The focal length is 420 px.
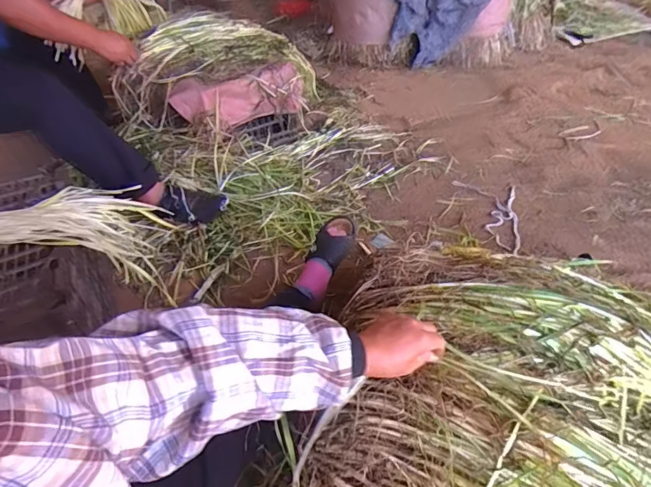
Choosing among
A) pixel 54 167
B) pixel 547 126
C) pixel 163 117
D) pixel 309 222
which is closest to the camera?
pixel 54 167

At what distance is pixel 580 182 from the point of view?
4.059 feet

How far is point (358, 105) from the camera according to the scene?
1.634 m

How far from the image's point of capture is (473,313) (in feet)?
1.940

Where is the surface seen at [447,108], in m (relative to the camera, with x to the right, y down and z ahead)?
(0.462, -0.515, 1.585)

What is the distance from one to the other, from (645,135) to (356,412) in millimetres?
1430

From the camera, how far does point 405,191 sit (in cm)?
127.8

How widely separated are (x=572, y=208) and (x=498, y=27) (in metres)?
0.963

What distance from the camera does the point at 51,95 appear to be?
1045 mm

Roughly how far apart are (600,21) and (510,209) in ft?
5.174

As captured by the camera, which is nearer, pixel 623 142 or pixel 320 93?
pixel 623 142

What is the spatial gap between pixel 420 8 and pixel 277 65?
746 mm

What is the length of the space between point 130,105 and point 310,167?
63.8cm

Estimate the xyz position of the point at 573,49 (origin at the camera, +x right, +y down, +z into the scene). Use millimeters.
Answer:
(1121, -876, 1883)

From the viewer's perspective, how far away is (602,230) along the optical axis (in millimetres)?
1094

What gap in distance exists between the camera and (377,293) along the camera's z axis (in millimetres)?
700

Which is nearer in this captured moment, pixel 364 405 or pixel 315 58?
pixel 364 405

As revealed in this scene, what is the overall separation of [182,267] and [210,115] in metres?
0.461

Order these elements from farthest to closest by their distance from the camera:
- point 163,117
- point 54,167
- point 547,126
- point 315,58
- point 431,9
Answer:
point 315,58 → point 431,9 → point 547,126 → point 163,117 → point 54,167

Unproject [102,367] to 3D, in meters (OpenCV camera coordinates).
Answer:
(-0.153, 0.085, 0.286)

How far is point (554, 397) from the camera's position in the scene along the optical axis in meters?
0.527

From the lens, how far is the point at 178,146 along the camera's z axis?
48.64 inches

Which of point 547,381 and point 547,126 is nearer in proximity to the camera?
point 547,381
